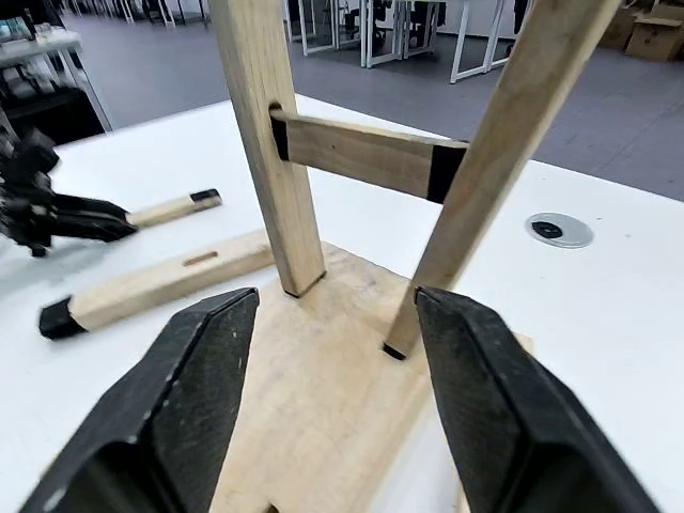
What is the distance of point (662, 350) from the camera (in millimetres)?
218

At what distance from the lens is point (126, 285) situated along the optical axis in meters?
0.28

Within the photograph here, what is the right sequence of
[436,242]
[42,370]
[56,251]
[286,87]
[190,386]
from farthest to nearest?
[56,251] > [42,370] > [286,87] > [436,242] > [190,386]

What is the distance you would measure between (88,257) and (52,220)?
0.154 feet

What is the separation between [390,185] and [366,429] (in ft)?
0.42

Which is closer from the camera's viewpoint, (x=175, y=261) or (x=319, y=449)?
(x=319, y=449)

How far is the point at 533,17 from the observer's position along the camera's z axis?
8.9 cm

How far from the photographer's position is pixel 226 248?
0.31 meters

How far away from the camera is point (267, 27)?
173mm

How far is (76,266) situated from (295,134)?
30.2 centimetres

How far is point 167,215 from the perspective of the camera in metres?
0.39

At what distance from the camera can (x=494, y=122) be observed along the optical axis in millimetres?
107

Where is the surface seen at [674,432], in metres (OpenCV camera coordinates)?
(0.190, 0.088, 0.179)

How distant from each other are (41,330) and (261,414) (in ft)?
0.67

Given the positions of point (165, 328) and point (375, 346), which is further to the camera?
point (375, 346)

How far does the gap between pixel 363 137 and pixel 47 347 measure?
0.982 feet

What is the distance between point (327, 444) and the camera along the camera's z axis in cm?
17.2

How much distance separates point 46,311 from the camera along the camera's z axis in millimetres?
266

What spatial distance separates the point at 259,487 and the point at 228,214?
1.006 ft

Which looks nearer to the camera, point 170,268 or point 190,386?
point 190,386

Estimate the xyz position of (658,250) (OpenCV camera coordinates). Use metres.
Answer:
(0.285, -0.023, 0.287)

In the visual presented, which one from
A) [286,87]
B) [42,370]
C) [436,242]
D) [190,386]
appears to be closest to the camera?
[190,386]

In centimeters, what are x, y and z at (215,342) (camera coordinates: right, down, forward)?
(-2.7, 1.4, 7.1)
